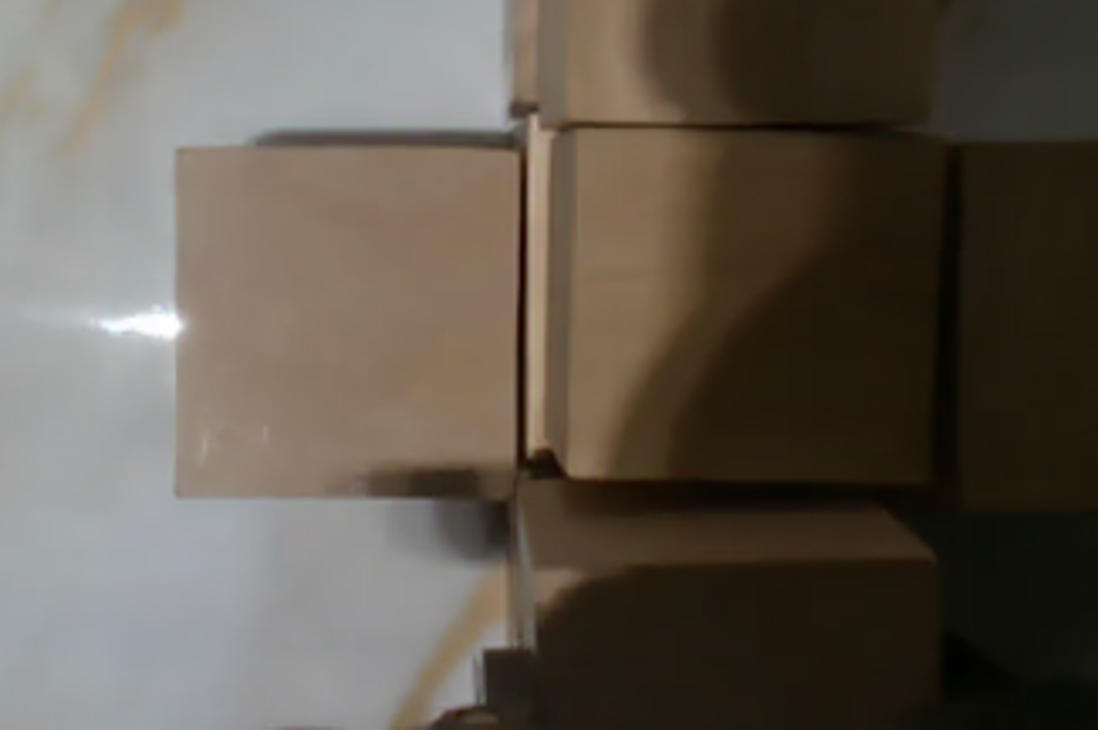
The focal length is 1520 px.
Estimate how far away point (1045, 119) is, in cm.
31.0
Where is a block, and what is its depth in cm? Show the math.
Location: (346, 245)
Opposite edges: (347, 150), (347, 495)
Span in the image = 495 - 150 = 345 px
Real span ~ 5.7 cm
Distance from the camera = focal length * real span / span in the image = 1520 * 5.7 / 345 = 25.1 cm
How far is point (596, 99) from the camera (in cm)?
20.1
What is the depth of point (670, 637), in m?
0.174
